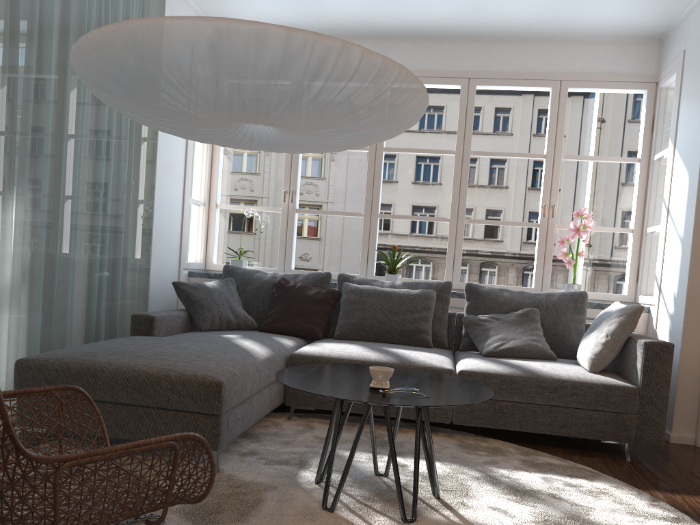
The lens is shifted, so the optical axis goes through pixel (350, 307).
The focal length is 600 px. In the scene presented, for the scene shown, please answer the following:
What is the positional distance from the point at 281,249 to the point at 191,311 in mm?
1238

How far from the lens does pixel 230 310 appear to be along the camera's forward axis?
13.5 feet

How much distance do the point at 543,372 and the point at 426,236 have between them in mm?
57106

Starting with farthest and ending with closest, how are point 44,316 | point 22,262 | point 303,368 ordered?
point 44,316 → point 22,262 → point 303,368

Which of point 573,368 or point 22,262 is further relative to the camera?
point 573,368

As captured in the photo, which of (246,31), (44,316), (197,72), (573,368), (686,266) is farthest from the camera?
(686,266)

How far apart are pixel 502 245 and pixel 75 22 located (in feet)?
184

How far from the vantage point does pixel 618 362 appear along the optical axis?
3.56m

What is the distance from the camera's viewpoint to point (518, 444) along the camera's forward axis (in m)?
3.39

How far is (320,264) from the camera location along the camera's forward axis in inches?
2444

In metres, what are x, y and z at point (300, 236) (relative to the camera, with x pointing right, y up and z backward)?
(-5.14, 7.37, -62.64)

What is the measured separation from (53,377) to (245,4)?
3.15m

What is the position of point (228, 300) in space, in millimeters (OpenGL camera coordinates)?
(-833, 52, -4151)

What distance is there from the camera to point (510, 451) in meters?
3.20

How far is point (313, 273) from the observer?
174 inches

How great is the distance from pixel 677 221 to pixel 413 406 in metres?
2.87

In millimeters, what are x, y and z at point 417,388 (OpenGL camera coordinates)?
(252, -301, -2259)

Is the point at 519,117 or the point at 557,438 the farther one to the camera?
the point at 519,117

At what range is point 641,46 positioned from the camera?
452 cm

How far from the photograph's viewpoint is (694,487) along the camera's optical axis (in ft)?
9.34

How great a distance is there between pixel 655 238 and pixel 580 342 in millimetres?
24002

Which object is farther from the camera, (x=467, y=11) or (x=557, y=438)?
(x=467, y=11)

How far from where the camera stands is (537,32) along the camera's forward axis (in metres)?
4.53
